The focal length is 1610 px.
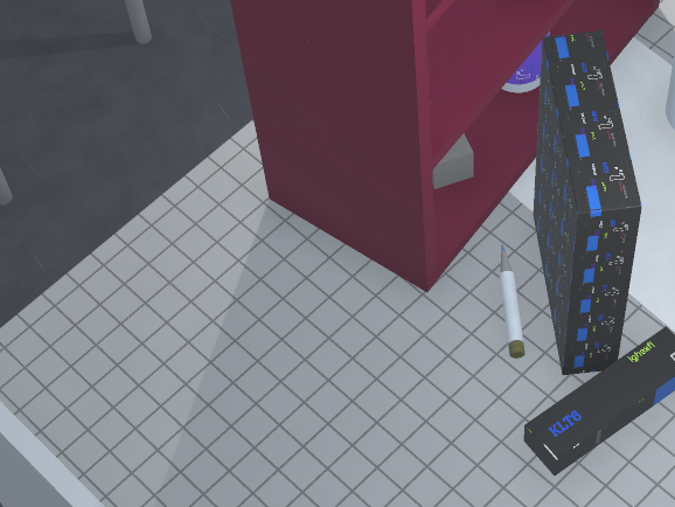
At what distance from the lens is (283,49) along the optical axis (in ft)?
4.919

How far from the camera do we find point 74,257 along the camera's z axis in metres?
2.509

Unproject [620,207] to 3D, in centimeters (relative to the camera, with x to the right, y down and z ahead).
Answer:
(24.2, -3.9, 137.9)

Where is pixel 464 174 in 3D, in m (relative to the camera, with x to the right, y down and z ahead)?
(0.137, -0.085, 1.740)

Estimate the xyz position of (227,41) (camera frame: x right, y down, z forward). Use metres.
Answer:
(-0.187, -0.359, 2.716)

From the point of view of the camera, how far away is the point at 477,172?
175.2 cm

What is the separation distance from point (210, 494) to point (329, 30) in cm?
48.4

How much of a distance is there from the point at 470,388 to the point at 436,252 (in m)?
0.156

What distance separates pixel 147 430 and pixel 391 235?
1.047 ft

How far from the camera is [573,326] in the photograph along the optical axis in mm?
1548

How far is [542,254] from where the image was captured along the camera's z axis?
1689mm

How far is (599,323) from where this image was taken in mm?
1546

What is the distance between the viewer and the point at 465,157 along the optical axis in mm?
1713

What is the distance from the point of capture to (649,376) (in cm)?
158.4

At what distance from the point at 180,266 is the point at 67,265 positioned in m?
0.806

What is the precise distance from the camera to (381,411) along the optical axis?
1.628m
